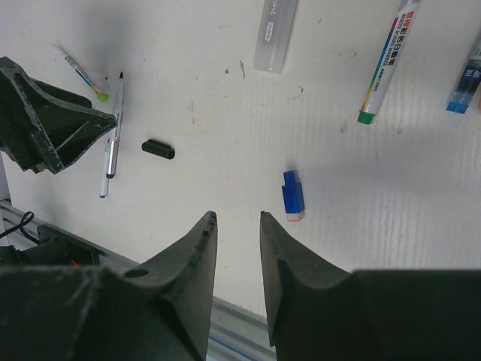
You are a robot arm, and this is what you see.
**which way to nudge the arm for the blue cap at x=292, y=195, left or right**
right

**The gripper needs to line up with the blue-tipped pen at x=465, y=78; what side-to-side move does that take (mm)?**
right 125

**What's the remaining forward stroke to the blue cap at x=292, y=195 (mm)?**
57

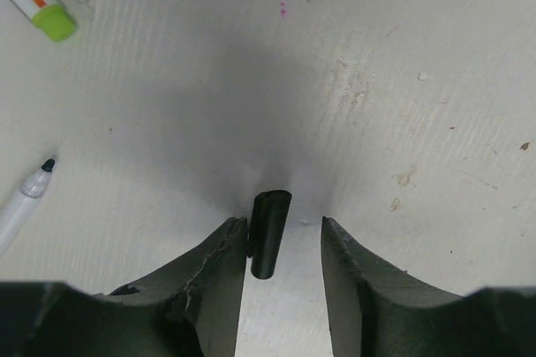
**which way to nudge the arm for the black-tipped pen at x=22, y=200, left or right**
left

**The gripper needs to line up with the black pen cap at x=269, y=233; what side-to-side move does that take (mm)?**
left 6

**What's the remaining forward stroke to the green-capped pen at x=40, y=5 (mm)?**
28

